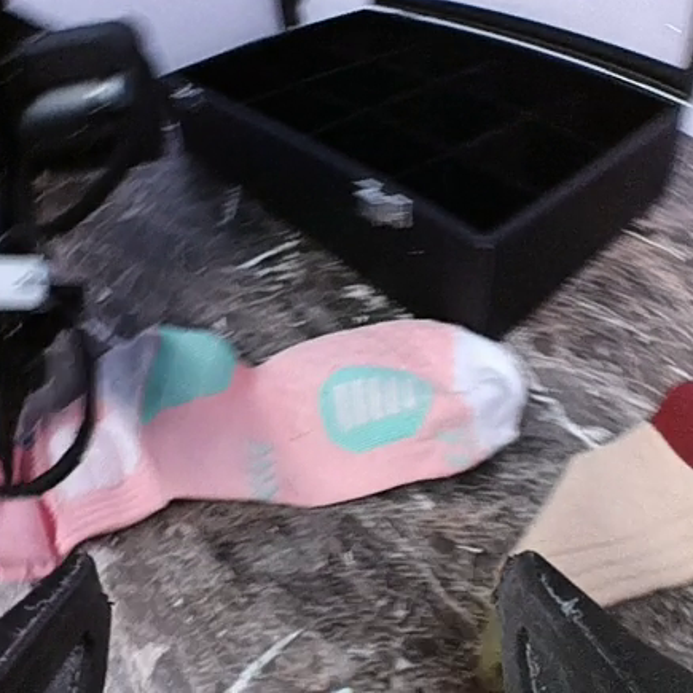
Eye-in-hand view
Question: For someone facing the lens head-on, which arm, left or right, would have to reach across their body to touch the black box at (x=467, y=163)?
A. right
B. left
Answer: A

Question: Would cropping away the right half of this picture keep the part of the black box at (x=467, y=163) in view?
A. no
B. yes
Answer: A

